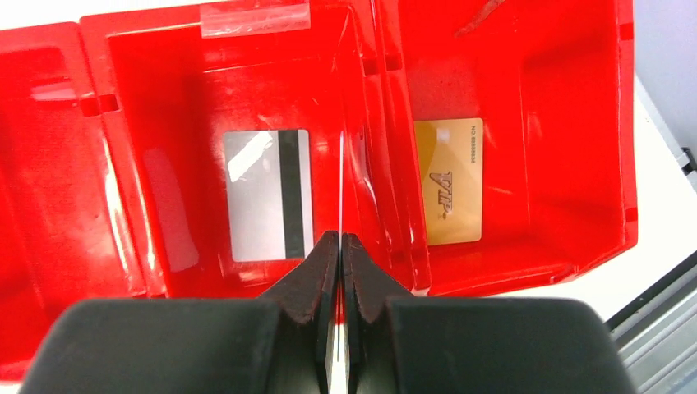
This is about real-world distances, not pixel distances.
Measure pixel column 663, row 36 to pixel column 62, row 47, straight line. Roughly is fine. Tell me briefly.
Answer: approx 0.35 m
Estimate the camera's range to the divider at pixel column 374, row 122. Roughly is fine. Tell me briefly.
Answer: Around 0.16 m.
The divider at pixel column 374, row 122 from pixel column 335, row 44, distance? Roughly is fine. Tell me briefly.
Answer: 0.05 m or so.
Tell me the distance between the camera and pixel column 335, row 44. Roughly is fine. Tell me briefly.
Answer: Roughly 0.18 m.
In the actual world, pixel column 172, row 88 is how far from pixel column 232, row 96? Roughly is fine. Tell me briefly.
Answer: Close to 0.04 m.
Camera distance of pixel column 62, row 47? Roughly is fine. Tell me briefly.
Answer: Maybe 0.14 m.
